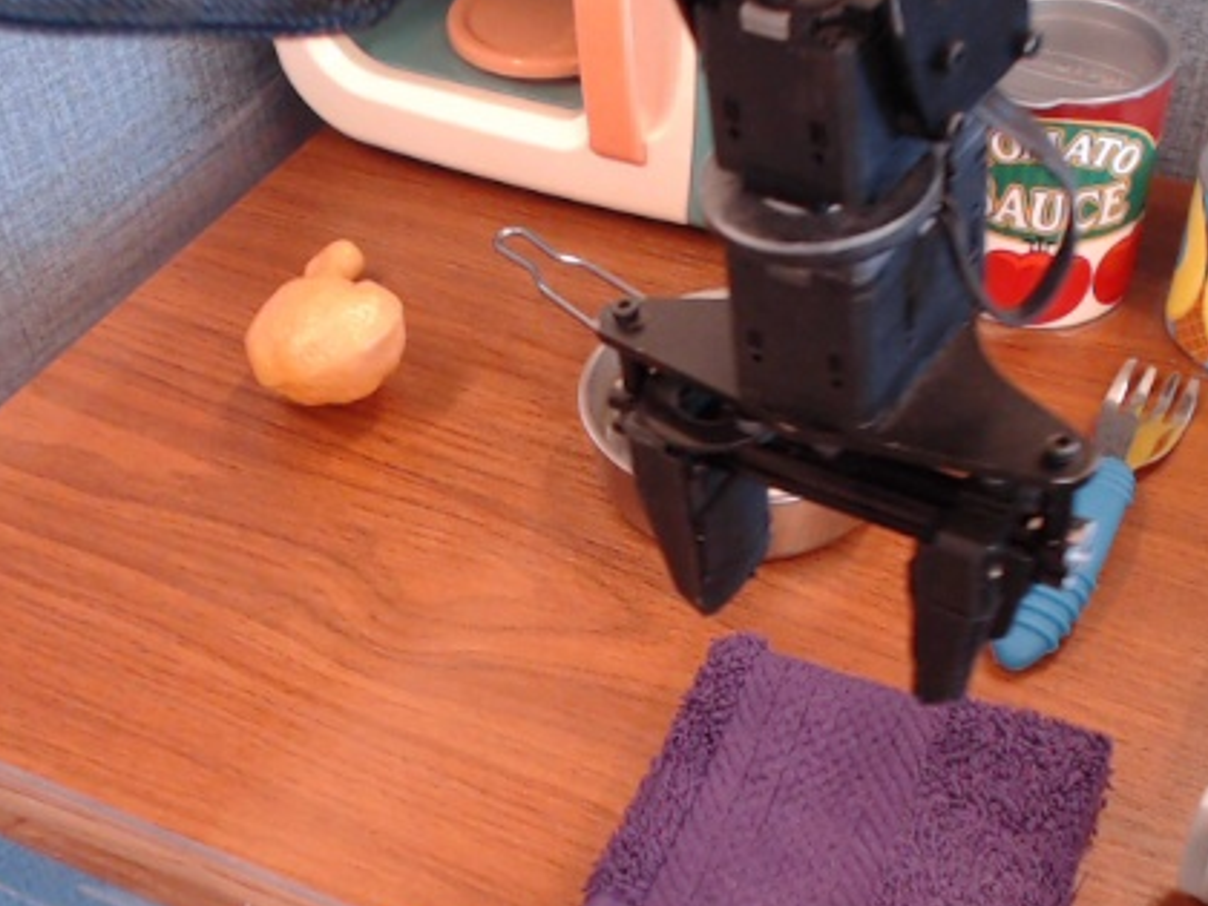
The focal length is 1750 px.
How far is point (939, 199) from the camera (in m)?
0.299
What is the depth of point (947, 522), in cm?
31.1
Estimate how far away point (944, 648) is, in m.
0.333
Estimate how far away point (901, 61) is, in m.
0.254
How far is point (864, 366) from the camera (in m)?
0.298
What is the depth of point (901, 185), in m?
0.279
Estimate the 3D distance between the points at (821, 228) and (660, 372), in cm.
7.5
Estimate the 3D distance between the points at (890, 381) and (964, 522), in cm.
2.8
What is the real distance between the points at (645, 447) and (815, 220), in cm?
7.7
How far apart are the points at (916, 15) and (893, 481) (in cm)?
9.6
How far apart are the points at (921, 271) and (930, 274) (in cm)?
0.4
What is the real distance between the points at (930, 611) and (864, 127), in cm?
9.6
